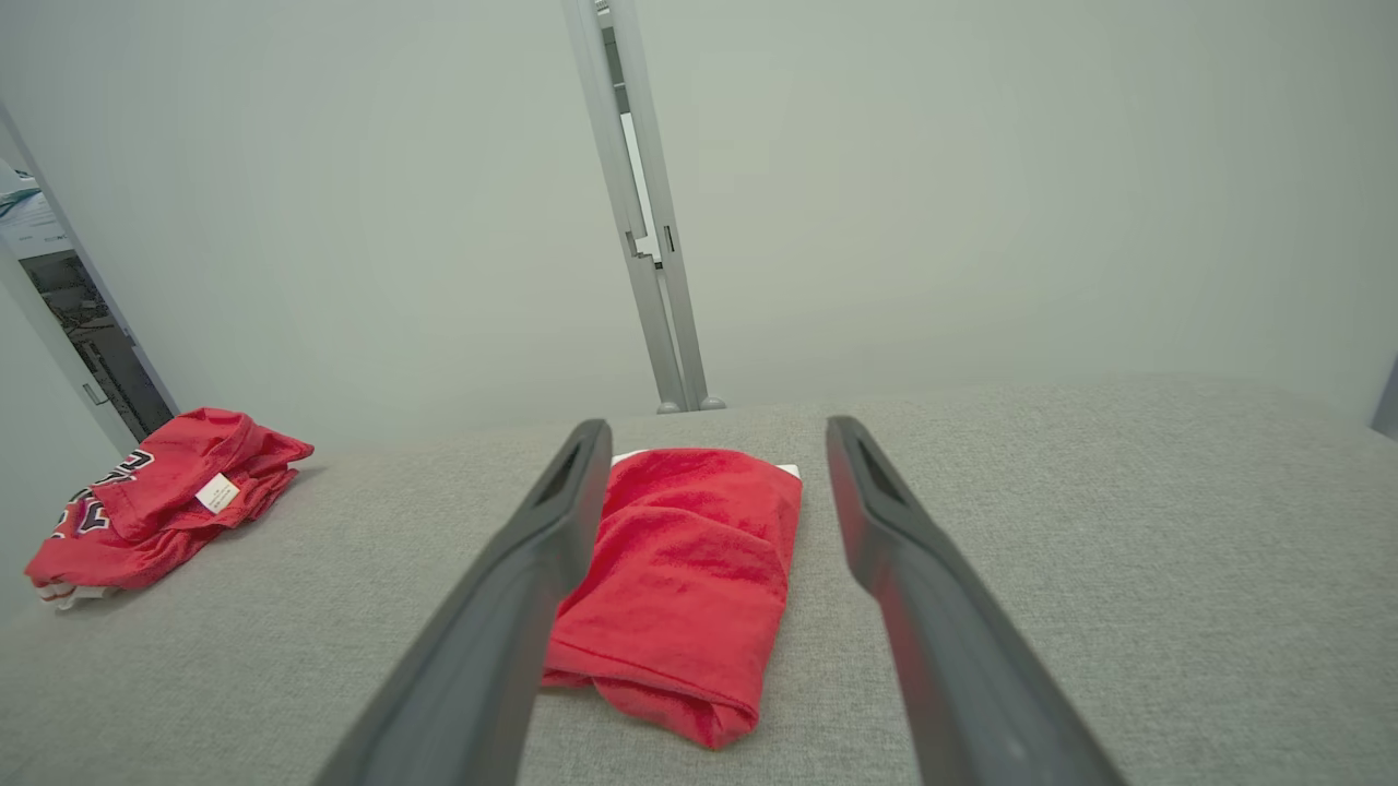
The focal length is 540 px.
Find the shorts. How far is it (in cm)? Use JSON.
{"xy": [688, 568], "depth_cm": 25.3}
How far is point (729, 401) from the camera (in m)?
0.823
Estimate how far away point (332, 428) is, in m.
0.963
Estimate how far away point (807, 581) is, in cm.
28.4
